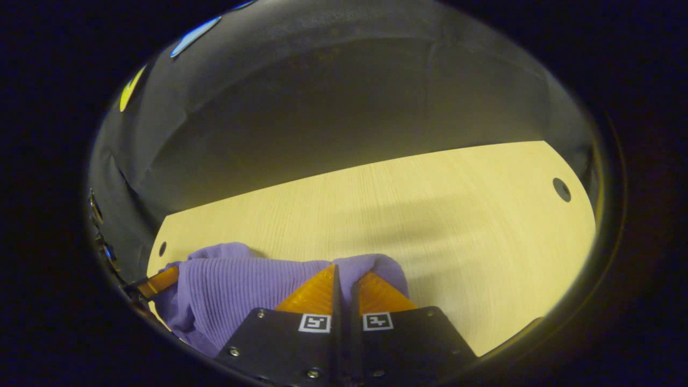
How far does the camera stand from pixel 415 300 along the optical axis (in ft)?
0.413

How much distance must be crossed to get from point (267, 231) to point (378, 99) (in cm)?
25.1

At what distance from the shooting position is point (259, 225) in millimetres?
234

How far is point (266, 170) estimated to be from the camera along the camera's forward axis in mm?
260

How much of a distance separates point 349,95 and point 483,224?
0.781ft

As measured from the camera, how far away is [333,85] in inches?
6.39

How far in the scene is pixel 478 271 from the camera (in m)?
0.118

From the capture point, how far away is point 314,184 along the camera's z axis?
270 millimetres

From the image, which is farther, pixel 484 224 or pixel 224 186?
pixel 224 186

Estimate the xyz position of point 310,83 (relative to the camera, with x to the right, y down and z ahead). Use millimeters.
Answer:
(-41, -153, 156)

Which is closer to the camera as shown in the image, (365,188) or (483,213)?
(483,213)

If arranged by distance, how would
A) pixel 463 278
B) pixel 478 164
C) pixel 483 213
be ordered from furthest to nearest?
pixel 478 164 → pixel 483 213 → pixel 463 278

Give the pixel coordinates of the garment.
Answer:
(242, 285)

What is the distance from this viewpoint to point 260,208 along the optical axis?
25.9 centimetres

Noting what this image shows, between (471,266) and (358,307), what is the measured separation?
12.7 cm

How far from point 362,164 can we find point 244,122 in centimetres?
19.4

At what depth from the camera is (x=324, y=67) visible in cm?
14.1

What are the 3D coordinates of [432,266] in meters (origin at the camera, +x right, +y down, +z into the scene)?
(0.088, 0.078, 0.143)
